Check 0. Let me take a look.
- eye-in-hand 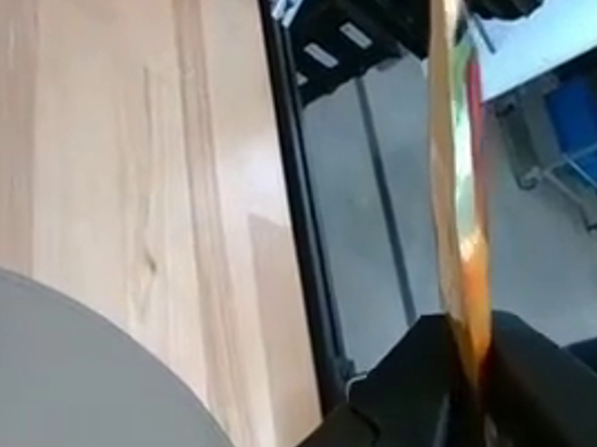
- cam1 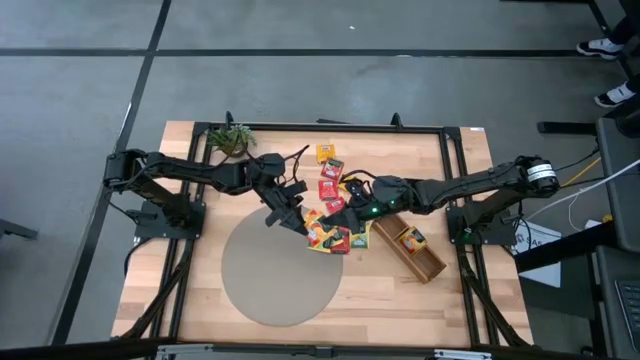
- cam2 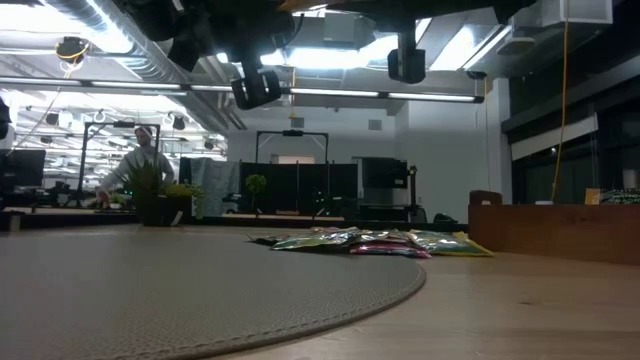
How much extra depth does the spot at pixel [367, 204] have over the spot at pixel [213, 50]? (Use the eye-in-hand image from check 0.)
1819 millimeters
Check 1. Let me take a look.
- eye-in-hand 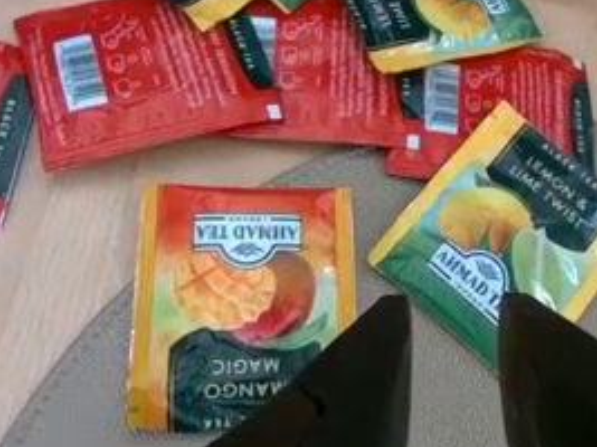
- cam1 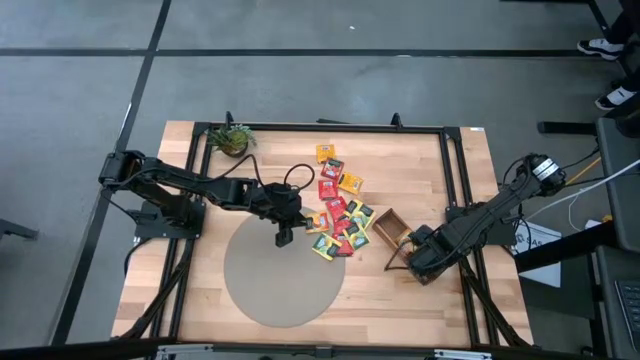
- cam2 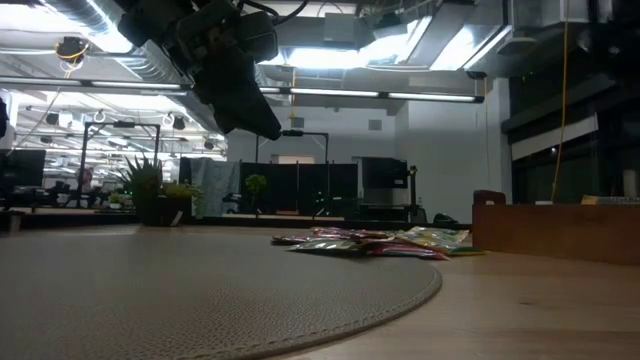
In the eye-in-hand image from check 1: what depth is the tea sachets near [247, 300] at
220 millimeters
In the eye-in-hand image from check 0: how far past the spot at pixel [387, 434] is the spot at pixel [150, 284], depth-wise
301 millimeters
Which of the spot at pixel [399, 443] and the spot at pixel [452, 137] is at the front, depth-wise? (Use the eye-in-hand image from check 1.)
the spot at pixel [399, 443]
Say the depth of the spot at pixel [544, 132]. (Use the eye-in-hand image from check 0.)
3562 millimeters
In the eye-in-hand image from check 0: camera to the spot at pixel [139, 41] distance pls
433 millimeters
